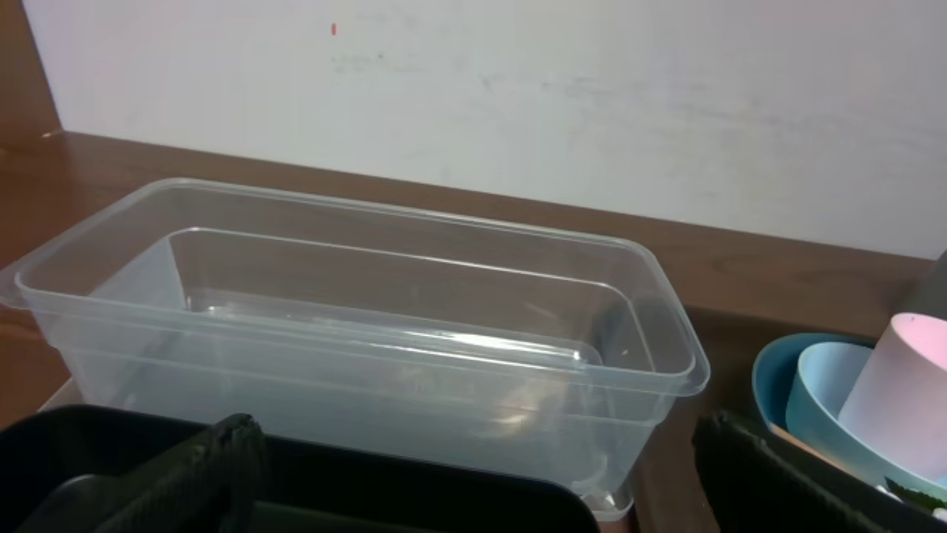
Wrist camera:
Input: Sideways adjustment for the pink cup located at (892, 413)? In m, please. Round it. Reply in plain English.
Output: The lateral move that lines the hand up with the pink cup located at (892, 413) is 0.25m right.
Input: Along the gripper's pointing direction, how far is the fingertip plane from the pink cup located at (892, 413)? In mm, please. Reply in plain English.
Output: Along the tool axis, the pink cup located at (892, 413) sits beyond the tool tip by 144mm.
